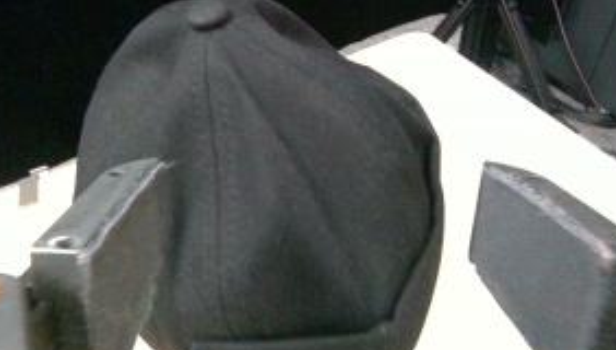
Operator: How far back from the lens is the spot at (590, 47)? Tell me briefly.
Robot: I'd say 52.3 in.
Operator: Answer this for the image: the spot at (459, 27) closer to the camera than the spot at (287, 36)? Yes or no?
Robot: No
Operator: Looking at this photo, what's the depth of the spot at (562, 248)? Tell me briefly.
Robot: It's 3.0 in away.
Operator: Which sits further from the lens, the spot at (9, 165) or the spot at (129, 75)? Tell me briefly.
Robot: The spot at (9, 165) is more distant.
